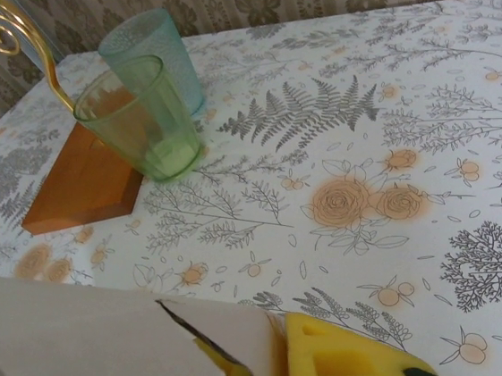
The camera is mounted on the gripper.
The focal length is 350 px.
[request] If fog creeps into the image from the bottom edge, which of the wooden block at pixel (89, 187) or the green cup is swallowed first?
[reply] the wooden block
[request] Ignoring the half of the frame that the green cup is in, which half remains to look at, left or right?
[reply] right
[request] Because of the green cup, which side of the frame is the safe lane, left or right?
[reply] right
[request] If I flick the wooden block at pixel (89, 187) sideways toward whichever left-or-right border of the image is closest, does it go right or left?
[reply] left
[request] Compared with the spot now at the image centre, does the wooden block at pixel (89, 187) slip out of the picture later or earlier when the camera turns left?
[reply] later
